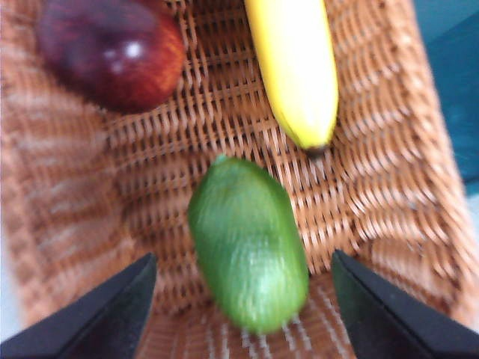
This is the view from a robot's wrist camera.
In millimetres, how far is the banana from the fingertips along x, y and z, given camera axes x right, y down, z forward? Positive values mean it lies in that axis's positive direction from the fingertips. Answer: (21, -105, 48)
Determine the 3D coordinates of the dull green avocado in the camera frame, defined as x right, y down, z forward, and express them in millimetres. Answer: (3, 36, 150)
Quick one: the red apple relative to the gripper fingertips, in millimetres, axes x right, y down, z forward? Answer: (-58, -86, 25)
